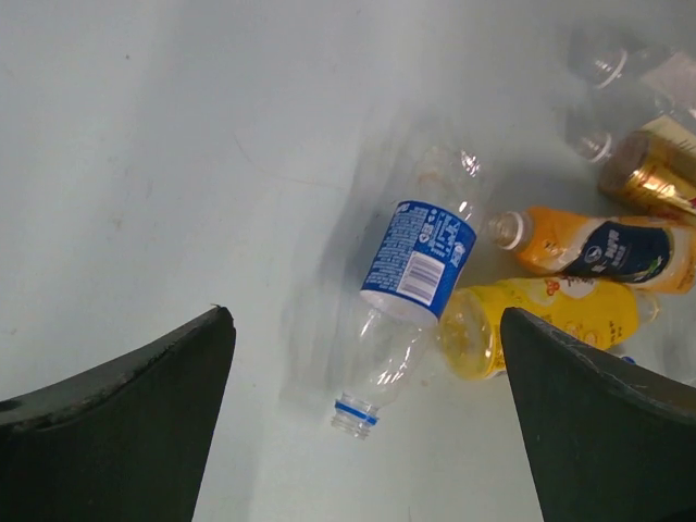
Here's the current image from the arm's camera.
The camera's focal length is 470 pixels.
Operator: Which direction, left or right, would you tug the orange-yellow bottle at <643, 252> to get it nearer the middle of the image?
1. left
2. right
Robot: 1
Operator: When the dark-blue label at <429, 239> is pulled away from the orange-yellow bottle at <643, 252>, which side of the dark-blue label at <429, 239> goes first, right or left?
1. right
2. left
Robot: 2
